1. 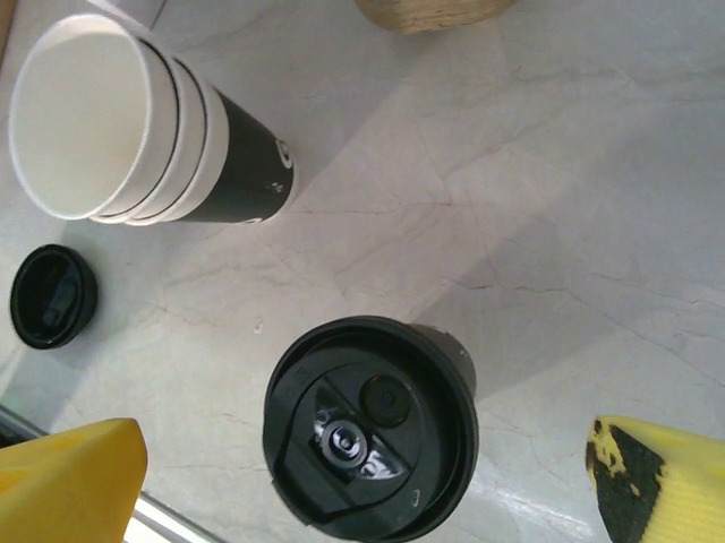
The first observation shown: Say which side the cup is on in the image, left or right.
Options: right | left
left
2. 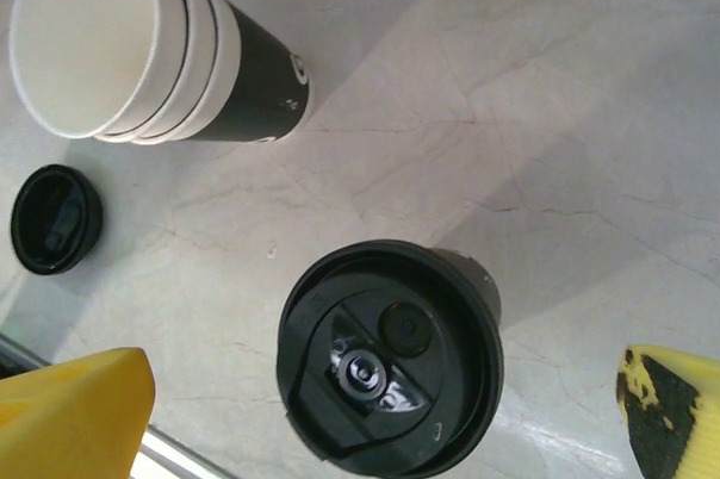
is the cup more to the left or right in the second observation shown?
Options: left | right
left
